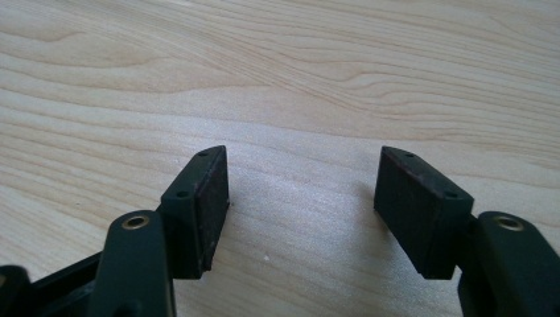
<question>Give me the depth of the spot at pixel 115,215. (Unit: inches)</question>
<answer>4.2 inches</answer>
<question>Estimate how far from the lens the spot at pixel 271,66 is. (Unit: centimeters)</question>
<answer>14.4 centimeters</answer>
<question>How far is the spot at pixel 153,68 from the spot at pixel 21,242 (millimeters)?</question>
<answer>90 millimeters</answer>
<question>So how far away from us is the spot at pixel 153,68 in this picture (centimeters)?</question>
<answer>14.2 centimeters</answer>
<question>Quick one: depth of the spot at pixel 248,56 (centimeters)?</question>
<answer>14.7 centimeters</answer>
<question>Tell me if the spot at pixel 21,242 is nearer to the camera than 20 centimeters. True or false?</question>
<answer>true</answer>
